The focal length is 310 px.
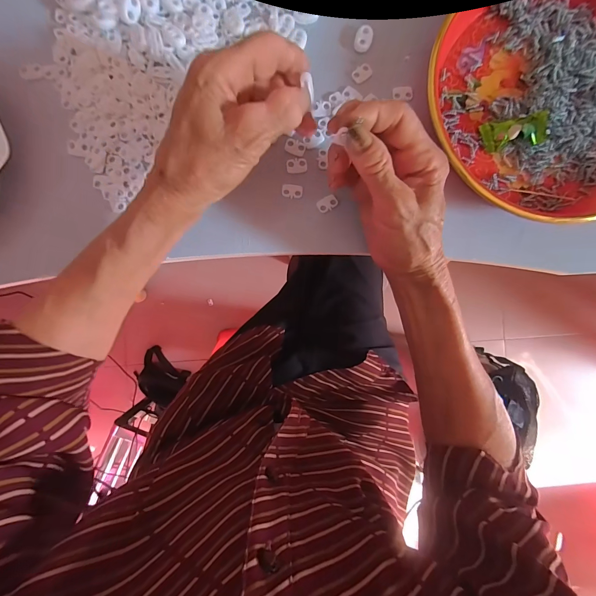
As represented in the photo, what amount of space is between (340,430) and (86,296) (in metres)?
0.315

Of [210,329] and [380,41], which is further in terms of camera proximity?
[210,329]

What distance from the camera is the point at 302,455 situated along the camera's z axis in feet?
0.998

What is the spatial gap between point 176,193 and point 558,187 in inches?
12.60

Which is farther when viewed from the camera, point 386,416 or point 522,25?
point 386,416

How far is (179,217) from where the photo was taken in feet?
0.650

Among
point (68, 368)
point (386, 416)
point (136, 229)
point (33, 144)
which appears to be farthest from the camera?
point (386, 416)

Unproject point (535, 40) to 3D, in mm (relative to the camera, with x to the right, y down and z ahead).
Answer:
(210, -228, 273)

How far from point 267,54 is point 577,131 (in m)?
0.276

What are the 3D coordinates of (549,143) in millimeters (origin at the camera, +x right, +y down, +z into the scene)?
(219, -135, 269)

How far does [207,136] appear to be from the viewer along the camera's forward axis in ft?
0.572

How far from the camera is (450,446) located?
0.874 feet

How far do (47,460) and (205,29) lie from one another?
0.363 m

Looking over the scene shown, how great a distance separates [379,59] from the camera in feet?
0.910

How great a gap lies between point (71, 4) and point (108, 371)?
89.9 cm

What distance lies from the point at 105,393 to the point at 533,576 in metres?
0.984

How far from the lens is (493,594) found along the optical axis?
198mm

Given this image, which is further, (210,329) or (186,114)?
(210,329)

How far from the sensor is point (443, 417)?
270mm

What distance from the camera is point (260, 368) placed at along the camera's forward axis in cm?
37.4

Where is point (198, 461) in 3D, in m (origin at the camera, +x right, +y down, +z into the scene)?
(-0.089, 0.146, 0.275)

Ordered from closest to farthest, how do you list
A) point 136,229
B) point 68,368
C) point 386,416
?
point 136,229 → point 68,368 → point 386,416

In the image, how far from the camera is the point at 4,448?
19.1 cm
